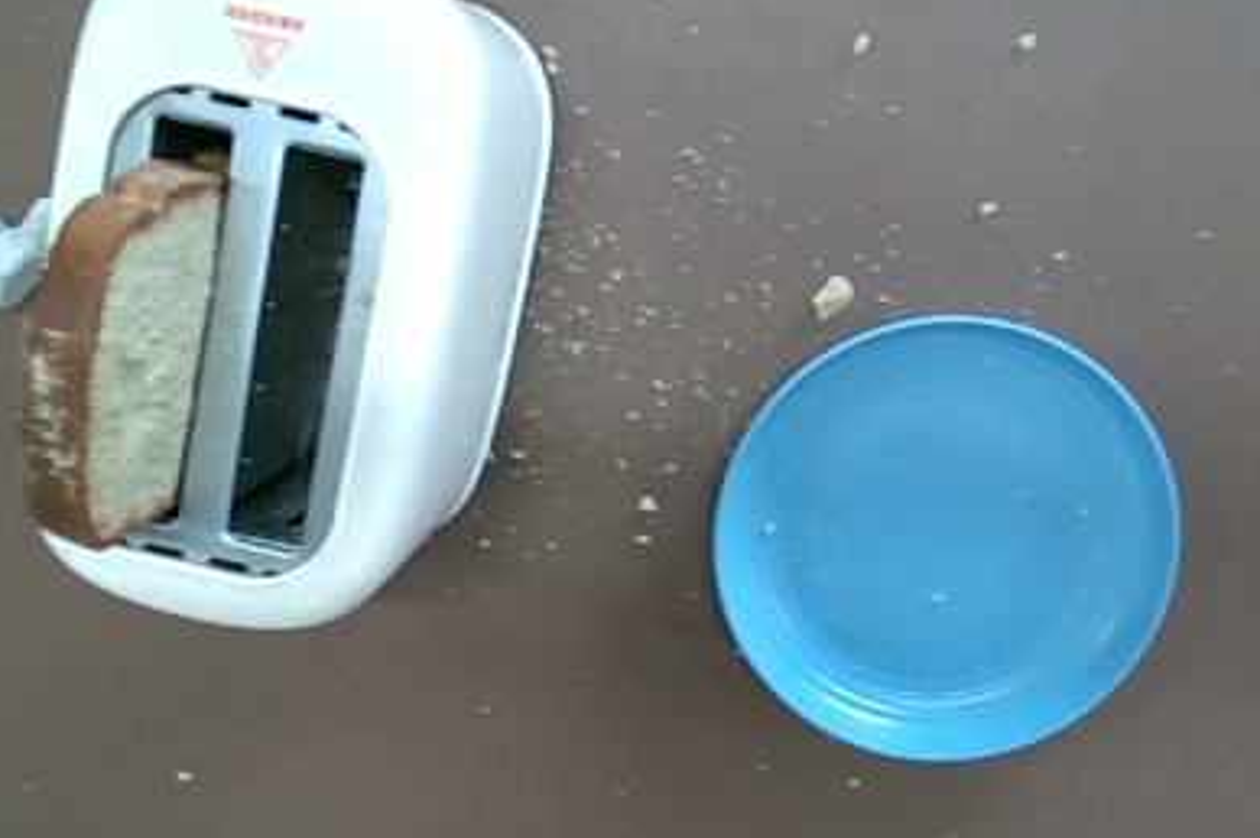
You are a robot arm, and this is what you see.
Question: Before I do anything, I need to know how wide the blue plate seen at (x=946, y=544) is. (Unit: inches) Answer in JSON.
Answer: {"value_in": 8}

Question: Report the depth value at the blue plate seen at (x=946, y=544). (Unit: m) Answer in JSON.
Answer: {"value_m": 0.56}

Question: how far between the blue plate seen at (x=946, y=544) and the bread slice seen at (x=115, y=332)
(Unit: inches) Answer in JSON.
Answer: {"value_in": 14}

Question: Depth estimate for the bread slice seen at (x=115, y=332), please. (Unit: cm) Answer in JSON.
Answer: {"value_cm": 33}

